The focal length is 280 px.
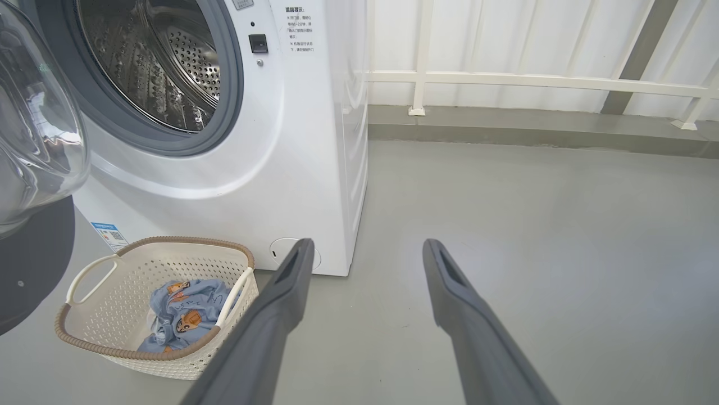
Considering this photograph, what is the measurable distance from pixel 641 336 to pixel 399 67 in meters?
1.046

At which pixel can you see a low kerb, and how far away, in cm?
(533, 129), 101.4 cm

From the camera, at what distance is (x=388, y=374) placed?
45.1 cm

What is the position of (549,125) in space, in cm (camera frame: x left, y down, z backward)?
(-73.0, -29.0, -104.1)

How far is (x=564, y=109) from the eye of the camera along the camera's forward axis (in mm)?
1149

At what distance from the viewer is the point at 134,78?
0.500 m

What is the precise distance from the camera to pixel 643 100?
3.519ft

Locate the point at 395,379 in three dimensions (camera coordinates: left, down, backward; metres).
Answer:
(-0.061, 0.289, -0.445)

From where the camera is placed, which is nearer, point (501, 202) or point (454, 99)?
point (501, 202)

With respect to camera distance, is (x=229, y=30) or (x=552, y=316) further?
(x=552, y=316)

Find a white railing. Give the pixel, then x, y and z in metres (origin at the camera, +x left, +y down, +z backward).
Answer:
(533, 81), at (-0.657, -0.447, -1.015)

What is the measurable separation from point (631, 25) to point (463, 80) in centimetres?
57.1

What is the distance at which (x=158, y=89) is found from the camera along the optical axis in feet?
1.752

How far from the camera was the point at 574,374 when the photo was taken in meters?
0.435

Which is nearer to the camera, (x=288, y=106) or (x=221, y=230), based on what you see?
(x=288, y=106)

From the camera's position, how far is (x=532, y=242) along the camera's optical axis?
669 millimetres

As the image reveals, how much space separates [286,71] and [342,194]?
0.650ft

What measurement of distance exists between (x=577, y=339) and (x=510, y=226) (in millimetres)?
298

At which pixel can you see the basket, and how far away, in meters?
(112, 315), 0.479 meters

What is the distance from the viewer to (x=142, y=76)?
0.514m
